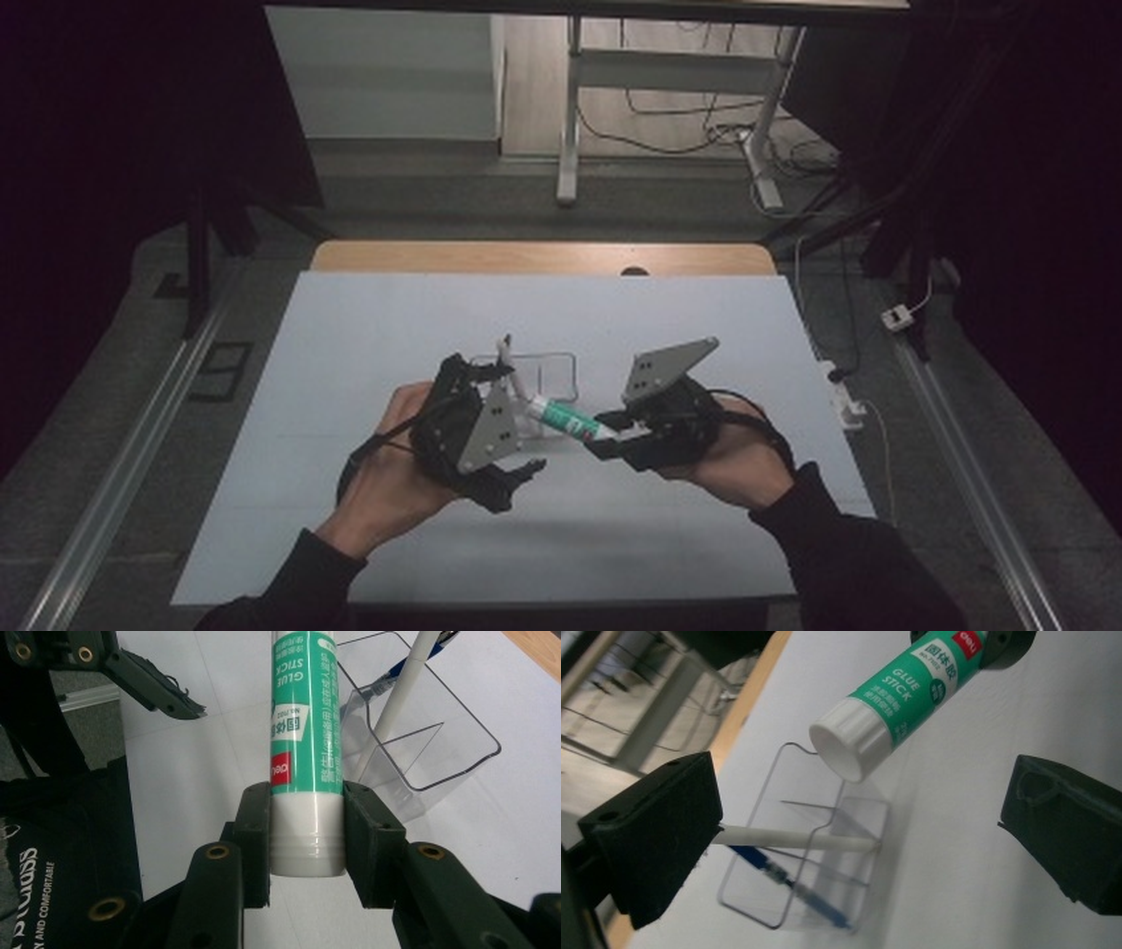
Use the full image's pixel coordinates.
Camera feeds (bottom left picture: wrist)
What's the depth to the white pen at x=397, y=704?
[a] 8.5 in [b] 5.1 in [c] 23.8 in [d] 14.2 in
[a] 8.5 in
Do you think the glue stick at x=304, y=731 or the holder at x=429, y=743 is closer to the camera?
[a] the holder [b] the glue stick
[b] the glue stick
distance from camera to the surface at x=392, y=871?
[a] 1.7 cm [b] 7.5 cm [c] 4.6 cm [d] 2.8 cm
[b] 7.5 cm
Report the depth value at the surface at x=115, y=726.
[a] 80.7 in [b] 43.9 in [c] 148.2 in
[b] 43.9 in
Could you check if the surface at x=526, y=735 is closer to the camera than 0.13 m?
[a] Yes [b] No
[b] No
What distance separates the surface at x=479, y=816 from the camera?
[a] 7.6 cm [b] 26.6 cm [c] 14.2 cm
[b] 26.6 cm
